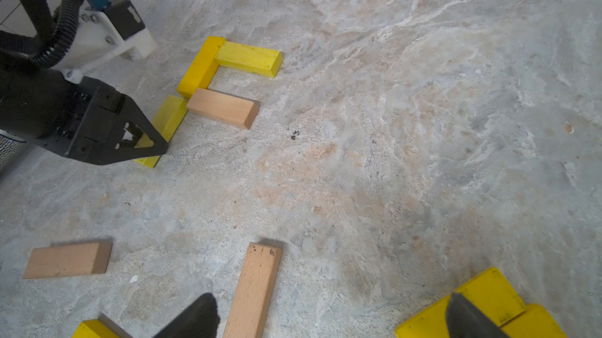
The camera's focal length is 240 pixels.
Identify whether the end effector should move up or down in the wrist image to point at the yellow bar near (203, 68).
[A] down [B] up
[B]
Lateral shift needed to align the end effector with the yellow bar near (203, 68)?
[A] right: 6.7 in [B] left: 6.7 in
[B]
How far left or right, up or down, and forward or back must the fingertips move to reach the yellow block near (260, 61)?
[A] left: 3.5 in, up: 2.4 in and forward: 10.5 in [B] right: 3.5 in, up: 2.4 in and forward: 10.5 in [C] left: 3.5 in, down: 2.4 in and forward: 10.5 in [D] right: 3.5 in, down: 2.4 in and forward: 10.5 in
[A]
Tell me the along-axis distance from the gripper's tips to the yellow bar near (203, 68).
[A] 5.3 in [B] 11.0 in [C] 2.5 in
[B]
